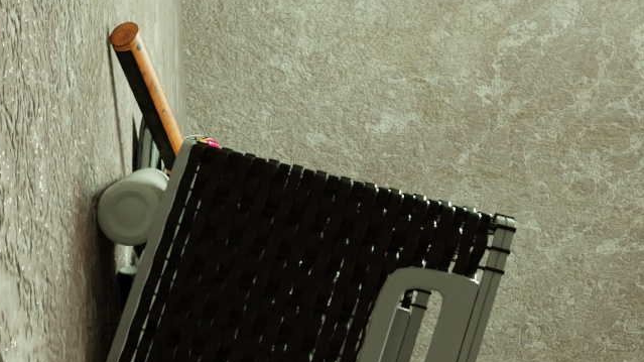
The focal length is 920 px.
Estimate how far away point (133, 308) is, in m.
0.869
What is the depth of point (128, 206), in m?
0.808
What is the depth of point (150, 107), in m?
0.947
